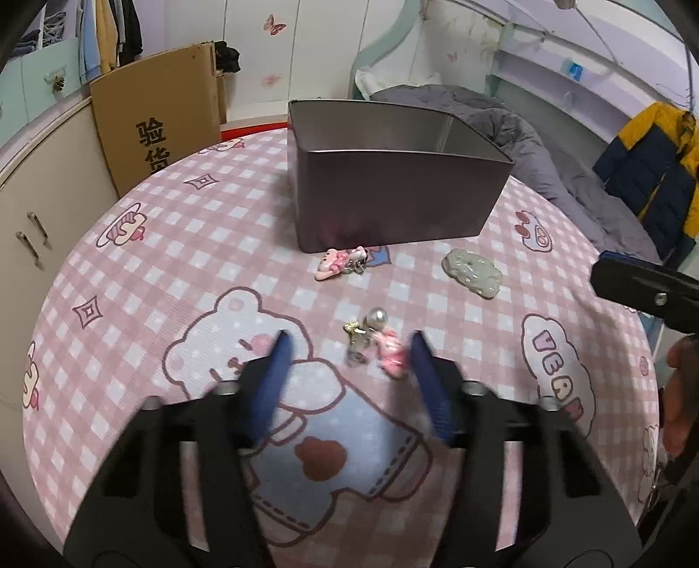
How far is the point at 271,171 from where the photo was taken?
216 millimetres

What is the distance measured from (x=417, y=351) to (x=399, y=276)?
61mm

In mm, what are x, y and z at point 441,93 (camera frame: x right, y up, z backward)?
(498, 984, -1217)

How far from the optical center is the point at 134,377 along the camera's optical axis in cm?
9.4

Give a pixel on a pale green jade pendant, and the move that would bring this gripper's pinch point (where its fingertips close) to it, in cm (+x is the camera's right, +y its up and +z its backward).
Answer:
[472,272], offset (8.0, 3.3, -3.7)

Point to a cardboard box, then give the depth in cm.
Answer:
(157, 127), 63.1 cm

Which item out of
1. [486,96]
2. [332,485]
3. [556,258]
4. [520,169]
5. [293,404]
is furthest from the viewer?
[486,96]

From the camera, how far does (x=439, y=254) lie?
0.578ft

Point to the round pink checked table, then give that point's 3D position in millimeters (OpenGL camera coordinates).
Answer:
(131, 280), at (-140, -7, -128)

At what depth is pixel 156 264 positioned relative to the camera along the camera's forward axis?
139 mm

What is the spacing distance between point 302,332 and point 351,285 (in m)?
0.039

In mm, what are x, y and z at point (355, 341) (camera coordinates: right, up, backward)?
(1, -35, -129)

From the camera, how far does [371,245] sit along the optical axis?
17.2 centimetres

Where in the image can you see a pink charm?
(339, 264)

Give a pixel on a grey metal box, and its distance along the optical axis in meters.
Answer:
[393,175], 0.133 meters

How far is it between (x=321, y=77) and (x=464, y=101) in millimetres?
842

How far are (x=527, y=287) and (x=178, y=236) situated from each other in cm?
25.0

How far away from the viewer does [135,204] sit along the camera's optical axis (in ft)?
0.564

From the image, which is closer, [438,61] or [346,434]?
[346,434]

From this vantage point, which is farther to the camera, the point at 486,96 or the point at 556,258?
the point at 486,96

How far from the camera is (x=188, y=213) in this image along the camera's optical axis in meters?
0.172

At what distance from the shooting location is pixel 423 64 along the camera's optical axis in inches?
54.08
